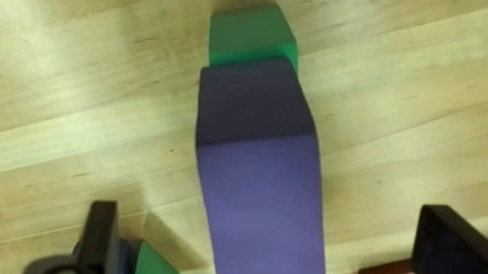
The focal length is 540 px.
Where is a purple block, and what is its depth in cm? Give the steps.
Location: (264, 193)
Opposite edges: (202, 196), (321, 187)
Size in pixels = sqrt((321 - 202)**2 + (196 - 187)**2) = 119 px
Real size ~ 3.6 cm
Depth = focal length * real size / size in pixels = 540 * 3.6 / 119 = 16.3 cm
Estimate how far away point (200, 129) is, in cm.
16.9
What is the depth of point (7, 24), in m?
0.307
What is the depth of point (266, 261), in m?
0.179
